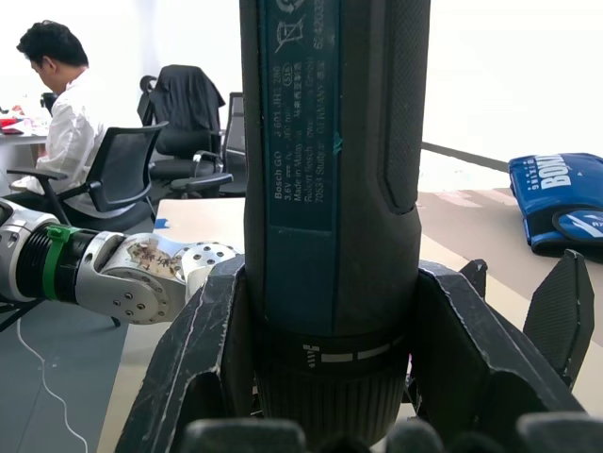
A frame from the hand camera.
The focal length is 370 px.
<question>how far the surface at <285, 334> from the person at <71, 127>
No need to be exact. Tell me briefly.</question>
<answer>Around 159 cm, point to point.</answer>
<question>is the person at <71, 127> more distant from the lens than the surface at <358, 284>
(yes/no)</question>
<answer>yes</answer>
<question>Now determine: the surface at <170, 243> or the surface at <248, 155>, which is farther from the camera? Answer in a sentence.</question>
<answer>It would be the surface at <170, 243>.</answer>
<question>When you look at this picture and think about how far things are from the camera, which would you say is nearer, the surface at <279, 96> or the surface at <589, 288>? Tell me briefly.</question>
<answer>The surface at <279, 96>.</answer>
